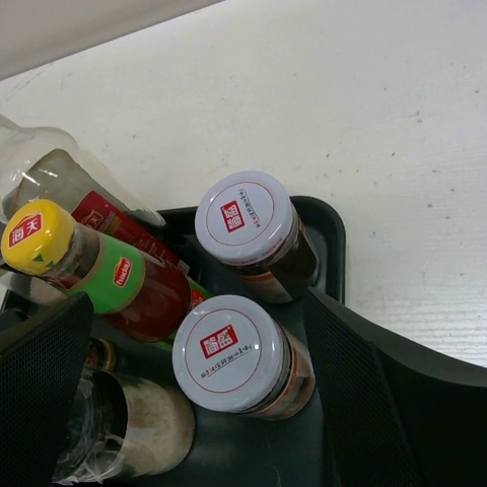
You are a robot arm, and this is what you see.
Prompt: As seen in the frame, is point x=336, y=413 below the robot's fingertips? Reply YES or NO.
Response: YES

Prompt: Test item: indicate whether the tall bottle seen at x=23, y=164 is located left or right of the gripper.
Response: left

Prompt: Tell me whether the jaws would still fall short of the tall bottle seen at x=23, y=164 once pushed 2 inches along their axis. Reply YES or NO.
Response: YES

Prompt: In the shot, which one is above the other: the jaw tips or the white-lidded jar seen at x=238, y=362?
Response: the jaw tips

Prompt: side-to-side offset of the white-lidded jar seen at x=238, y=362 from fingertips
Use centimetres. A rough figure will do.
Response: right: 2 centimetres

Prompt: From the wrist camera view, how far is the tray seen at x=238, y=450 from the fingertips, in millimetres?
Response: ~178 millimetres

